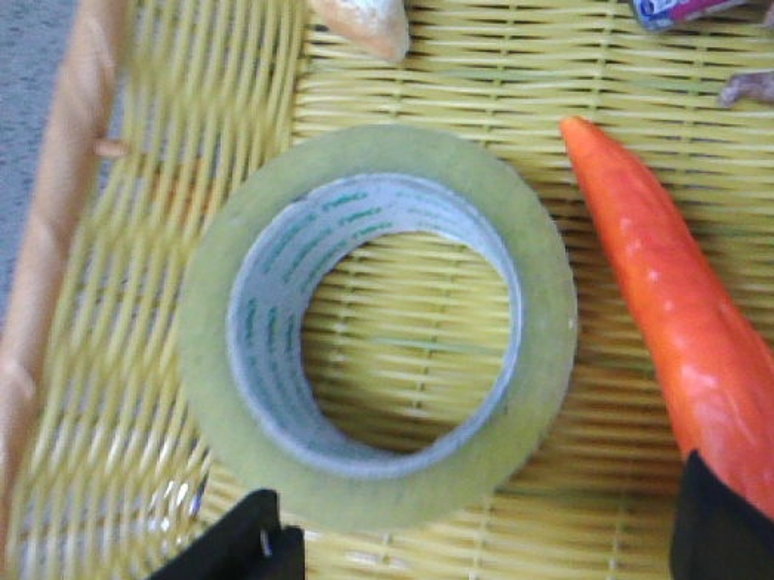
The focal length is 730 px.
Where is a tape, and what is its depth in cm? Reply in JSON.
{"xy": [352, 185], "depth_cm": 20.4}
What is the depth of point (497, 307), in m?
0.243
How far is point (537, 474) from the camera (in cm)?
23.4
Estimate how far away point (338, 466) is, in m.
0.193
